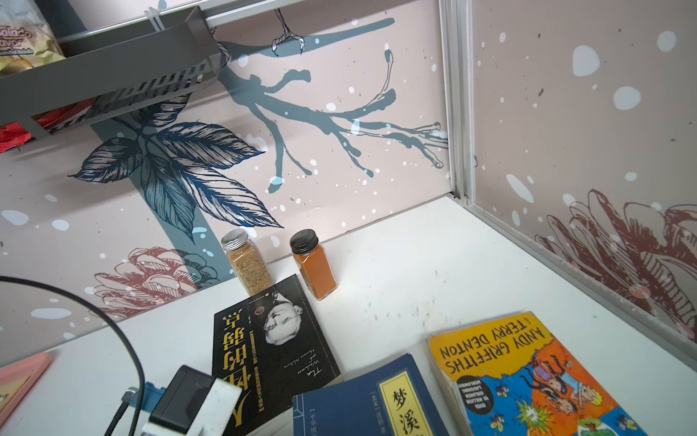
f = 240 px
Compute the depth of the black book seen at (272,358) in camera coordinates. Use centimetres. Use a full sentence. The distance between the lens and the black book seen at (272,358) is 35.8 centimetres.
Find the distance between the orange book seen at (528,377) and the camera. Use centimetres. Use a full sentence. Measured from the camera, the orange book seen at (528,377) is 24.9 centimetres away.
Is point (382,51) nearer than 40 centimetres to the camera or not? Nope.
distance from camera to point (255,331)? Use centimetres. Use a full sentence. The estimated depth of point (255,331) from the camera is 40.3 centimetres.
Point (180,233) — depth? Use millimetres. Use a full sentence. The estimated depth of point (180,233) from the camera is 540 millimetres.
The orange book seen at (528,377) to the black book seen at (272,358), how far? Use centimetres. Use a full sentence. The distance from the orange book seen at (528,377) to the black book seen at (272,358) is 31.7 centimetres.
